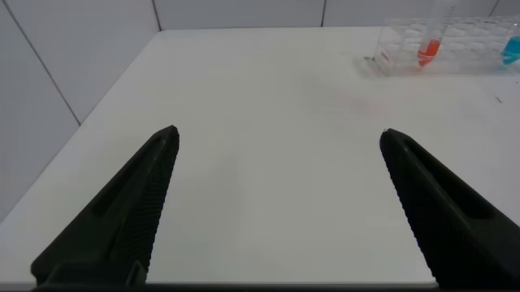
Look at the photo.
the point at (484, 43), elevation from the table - 33mm
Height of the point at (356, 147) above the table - 0mm
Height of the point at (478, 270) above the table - 161mm
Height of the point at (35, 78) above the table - 86mm
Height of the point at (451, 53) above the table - 21mm
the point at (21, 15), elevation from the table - 143mm
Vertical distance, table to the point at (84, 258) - 169mm
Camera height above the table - 230mm
